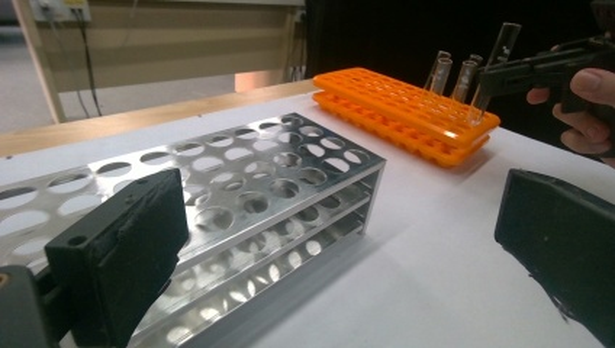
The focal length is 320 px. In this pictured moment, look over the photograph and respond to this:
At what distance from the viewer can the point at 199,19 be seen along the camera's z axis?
4.819 ft

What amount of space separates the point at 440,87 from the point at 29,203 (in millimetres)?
383

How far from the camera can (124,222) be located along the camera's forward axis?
6.5 cm

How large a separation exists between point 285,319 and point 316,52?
4.756 ft

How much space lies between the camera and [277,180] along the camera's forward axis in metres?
0.195

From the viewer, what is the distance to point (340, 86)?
45.2 cm

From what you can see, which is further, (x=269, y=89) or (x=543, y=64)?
(x=269, y=89)

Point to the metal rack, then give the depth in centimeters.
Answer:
[240, 189], 18.3 centimeters

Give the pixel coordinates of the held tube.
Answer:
(501, 50)

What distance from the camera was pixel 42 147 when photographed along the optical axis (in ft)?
1.160

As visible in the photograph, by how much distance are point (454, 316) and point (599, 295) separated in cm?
16.8

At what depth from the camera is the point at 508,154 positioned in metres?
0.440

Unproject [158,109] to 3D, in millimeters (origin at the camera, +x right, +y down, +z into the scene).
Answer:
(-225, -99, 476)

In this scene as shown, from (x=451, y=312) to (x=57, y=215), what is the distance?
0.241 meters

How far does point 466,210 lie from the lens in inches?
12.47

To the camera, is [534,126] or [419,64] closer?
[534,126]

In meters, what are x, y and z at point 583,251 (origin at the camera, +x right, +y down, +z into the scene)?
(0.061, 0.017, 0.069)

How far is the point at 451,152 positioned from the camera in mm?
373

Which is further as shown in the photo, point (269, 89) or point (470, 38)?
point (470, 38)
